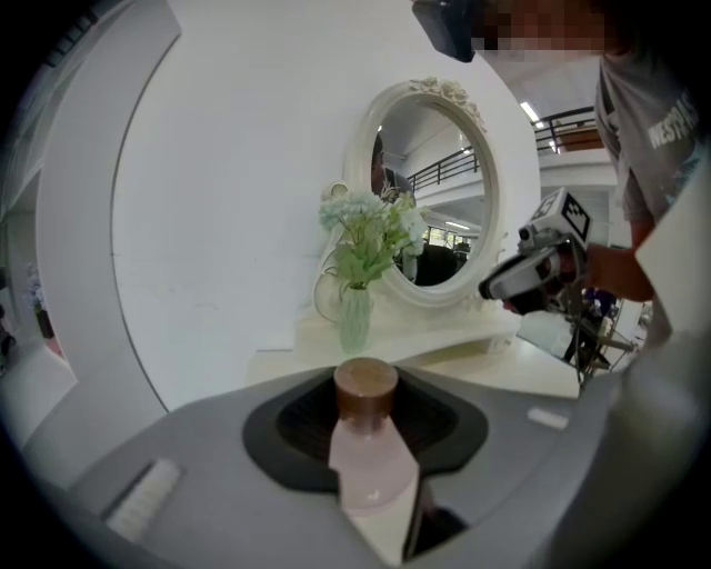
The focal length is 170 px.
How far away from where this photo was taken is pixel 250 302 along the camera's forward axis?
364mm

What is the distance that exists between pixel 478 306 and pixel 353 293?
19.36 inches

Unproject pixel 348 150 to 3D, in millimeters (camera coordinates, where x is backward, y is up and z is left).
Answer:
(-308, 296, 20)

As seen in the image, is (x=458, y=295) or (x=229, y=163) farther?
(x=458, y=295)

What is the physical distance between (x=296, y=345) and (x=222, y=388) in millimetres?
334

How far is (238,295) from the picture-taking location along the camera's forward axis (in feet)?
1.15

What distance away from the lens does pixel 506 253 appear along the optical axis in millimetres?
542

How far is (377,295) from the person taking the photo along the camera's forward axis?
398 millimetres

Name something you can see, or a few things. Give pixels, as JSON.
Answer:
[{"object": "white table", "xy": [507, 365]}, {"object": "ornate white oval mirror", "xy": [436, 199]}]

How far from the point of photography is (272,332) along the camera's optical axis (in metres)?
0.40

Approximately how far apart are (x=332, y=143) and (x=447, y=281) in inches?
19.11

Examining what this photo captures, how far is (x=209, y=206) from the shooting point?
0.909 ft

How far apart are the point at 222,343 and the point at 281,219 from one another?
0.36 meters

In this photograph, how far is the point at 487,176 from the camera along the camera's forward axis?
17.59 inches

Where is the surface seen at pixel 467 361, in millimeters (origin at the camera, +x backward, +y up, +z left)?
(-419, -226, -324)

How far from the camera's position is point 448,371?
1.253 ft

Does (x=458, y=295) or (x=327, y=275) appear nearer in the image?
(x=327, y=275)
